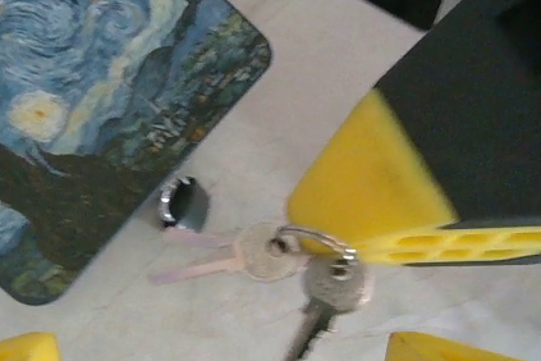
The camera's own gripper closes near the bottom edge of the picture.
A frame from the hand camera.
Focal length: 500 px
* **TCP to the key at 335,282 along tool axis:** 1.2 in
